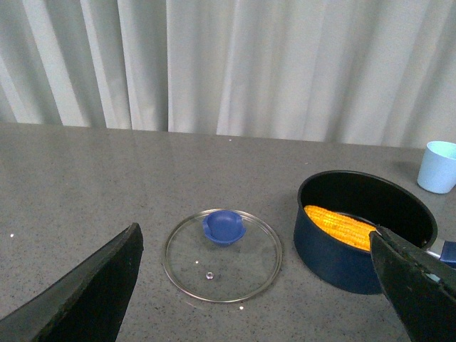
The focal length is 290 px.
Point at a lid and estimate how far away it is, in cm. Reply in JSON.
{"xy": [211, 271], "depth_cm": 38.1}
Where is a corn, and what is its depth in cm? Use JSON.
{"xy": [344, 228], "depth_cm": 38.9}
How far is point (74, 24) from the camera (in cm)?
65.0
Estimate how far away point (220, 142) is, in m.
0.722
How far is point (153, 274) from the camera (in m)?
0.375
